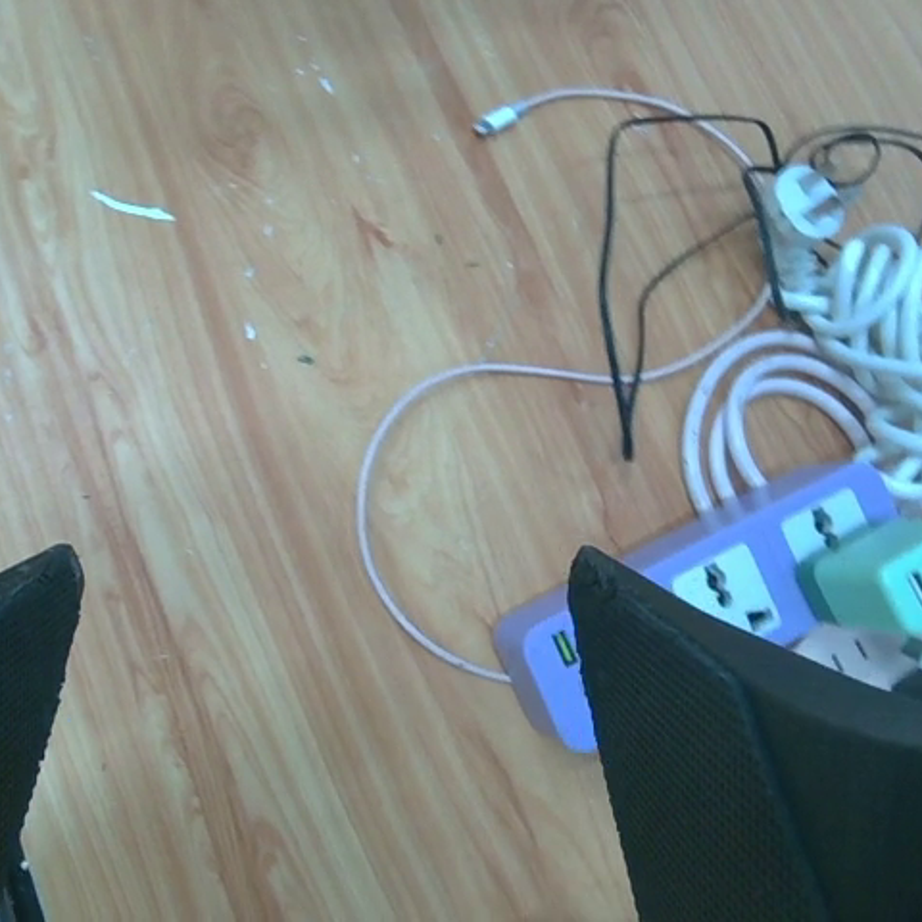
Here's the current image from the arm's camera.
The distance from the fingertips to the plug at <892, 584> is 21.0 cm.
